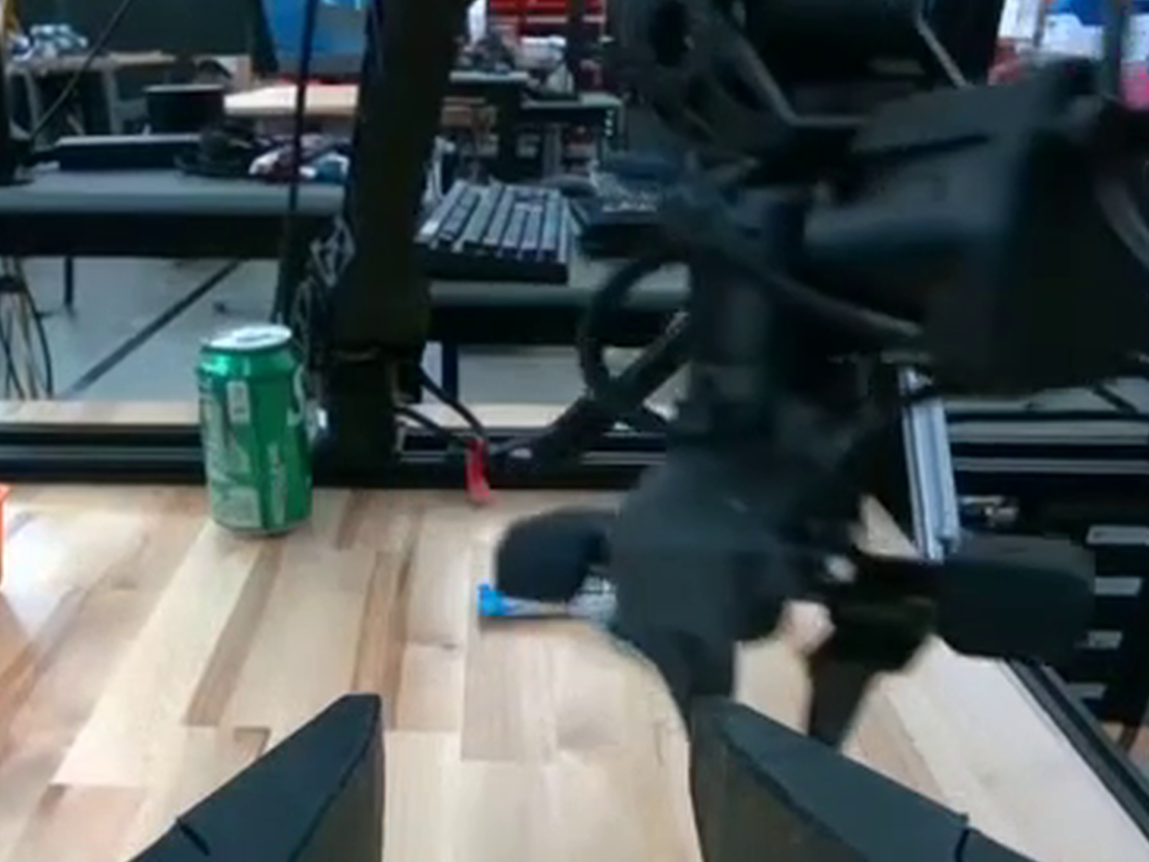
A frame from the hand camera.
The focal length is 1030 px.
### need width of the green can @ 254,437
Close to 61 millimeters.

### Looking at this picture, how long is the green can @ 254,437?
125 millimeters or so.

